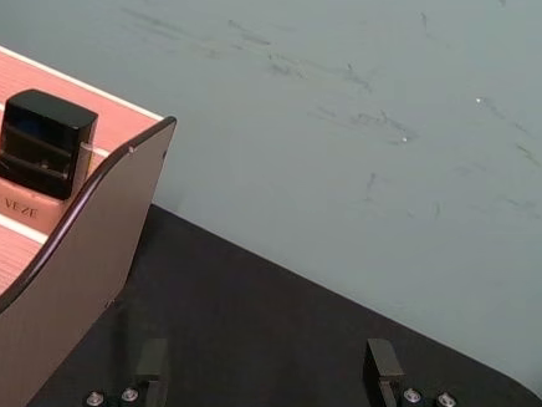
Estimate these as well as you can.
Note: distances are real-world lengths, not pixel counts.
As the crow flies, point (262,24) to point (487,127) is 20 cm.
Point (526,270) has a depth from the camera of 44 cm.
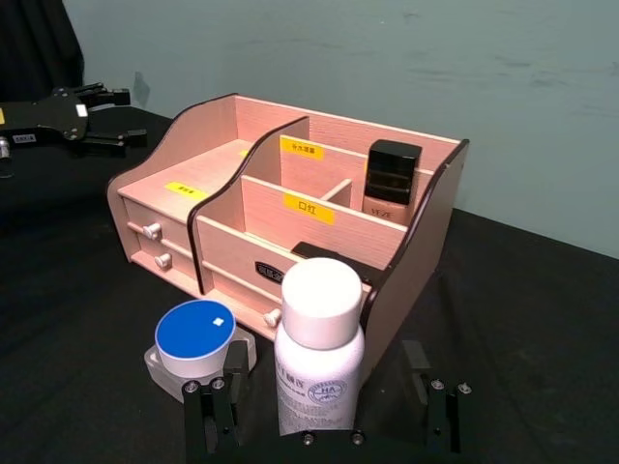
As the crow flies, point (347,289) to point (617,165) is 39 cm.
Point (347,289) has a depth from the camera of 16 cm.
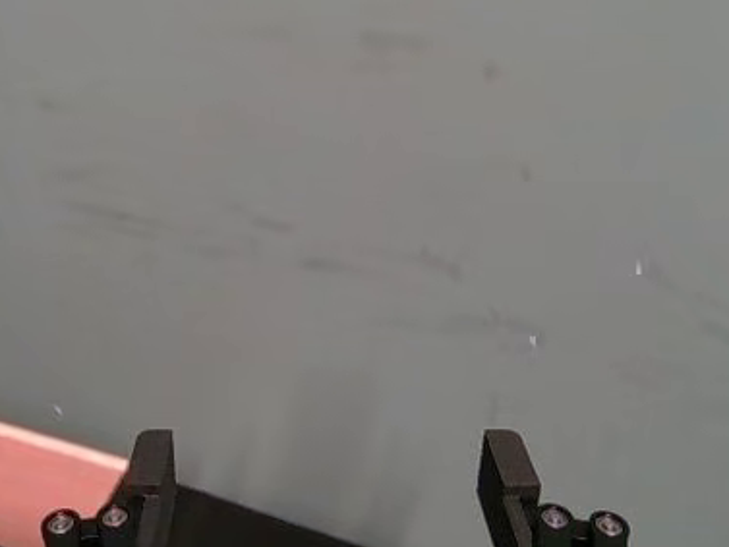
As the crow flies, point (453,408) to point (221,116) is 20 cm.
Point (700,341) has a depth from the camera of 39 cm.
